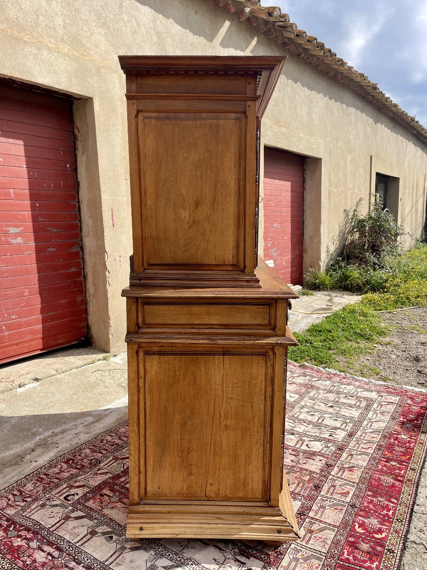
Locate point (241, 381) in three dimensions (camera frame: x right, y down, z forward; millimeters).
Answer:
(127, 440, 1778)

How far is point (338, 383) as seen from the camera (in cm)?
366

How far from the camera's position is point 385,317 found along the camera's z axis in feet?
19.4

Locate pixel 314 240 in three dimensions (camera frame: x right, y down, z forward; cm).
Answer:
(214, -95, 821)

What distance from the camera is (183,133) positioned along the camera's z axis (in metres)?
1.68

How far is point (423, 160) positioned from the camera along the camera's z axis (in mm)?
16000

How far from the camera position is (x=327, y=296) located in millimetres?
7543

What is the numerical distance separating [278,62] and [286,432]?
233cm

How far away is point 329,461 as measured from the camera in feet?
8.14

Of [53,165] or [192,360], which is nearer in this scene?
[192,360]

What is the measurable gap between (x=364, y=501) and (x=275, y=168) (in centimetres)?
595

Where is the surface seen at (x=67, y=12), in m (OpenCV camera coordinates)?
(-1.36, -2.53, 3.62)

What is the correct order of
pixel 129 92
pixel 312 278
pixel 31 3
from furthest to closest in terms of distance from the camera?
pixel 312 278, pixel 31 3, pixel 129 92

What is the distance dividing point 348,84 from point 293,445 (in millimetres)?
8354

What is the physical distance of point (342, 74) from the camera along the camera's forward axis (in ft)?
26.2

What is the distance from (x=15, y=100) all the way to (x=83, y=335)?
2479mm

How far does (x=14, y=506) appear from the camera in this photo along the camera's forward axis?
204 cm

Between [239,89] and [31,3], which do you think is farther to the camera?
[31,3]

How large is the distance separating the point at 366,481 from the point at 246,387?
112 cm

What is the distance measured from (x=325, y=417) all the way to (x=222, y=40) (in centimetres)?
504

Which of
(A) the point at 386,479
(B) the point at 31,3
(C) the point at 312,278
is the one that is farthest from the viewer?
(C) the point at 312,278

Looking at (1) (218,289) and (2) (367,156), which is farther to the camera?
(2) (367,156)

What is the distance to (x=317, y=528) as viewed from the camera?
192cm
